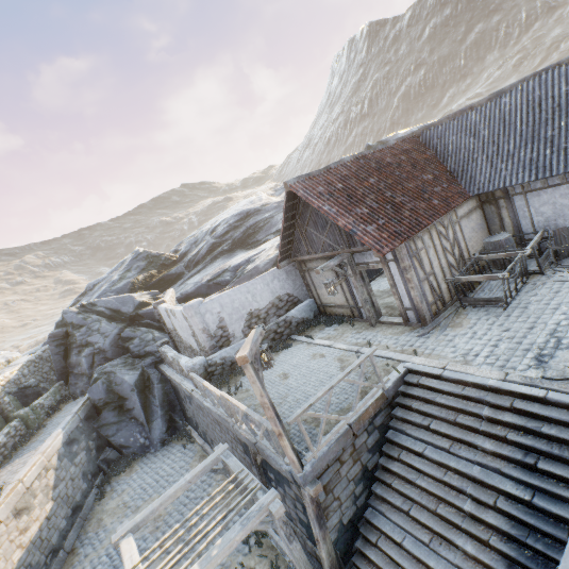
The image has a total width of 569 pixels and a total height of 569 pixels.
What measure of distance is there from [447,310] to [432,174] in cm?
541

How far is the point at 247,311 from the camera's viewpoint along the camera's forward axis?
1477 cm

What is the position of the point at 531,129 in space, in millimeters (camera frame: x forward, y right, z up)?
(10697, 8237, 5195)

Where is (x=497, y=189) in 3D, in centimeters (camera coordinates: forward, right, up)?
(1138, 745, 333)

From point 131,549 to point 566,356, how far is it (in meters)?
10.6

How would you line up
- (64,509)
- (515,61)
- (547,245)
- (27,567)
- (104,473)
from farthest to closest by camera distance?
(515,61), (104,473), (64,509), (27,567), (547,245)

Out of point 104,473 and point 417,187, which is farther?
point 104,473

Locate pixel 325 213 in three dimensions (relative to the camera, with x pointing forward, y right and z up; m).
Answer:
(10.68, 1.34, 2.30)

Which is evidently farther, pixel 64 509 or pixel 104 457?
pixel 104 457

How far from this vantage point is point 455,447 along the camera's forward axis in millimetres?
7527

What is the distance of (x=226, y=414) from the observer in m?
10.9

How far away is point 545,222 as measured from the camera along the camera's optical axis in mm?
11453

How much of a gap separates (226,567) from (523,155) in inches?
616

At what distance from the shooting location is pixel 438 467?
7.67 metres

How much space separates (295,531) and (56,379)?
18840 millimetres

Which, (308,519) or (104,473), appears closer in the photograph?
(308,519)

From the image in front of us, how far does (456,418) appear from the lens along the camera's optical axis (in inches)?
305

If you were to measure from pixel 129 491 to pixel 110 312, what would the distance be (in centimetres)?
1028

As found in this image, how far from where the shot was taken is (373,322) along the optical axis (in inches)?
493

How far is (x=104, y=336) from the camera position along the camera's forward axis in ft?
66.2

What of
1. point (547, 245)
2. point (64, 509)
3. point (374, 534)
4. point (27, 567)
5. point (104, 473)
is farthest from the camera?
point (104, 473)

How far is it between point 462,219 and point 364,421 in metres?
8.15

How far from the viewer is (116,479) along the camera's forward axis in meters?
17.0
